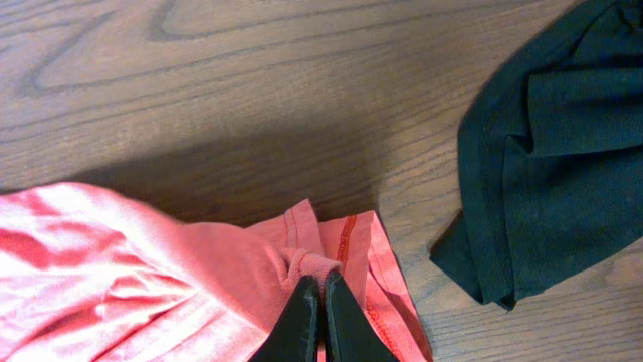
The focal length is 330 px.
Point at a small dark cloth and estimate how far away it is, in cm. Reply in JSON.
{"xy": [550, 136], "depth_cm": 18.8}
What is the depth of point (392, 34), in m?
0.23
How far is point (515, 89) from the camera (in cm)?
20.9
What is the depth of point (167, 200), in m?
0.26
